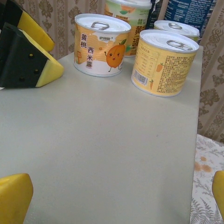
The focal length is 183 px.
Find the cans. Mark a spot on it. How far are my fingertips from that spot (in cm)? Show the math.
Where the fingertips would meet: at (122, 181), depth: about 9.3 cm
Cans: at (163, 63), depth: about 20.9 cm
Forward = object depth - fingertip depth = 20.9 - 9.3 = 11.6 cm
Right of the fingertips: about 4.8 cm
Down from the fingertips: about -9.1 cm
Total distance = sqrt(forward^2 + right^2 + down^2) = sqrt(11.6^2 + 4.8^2 + (-9.1)^2) = 15.5 cm
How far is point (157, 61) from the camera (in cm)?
21.0
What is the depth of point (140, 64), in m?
0.228
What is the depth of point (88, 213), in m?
0.113
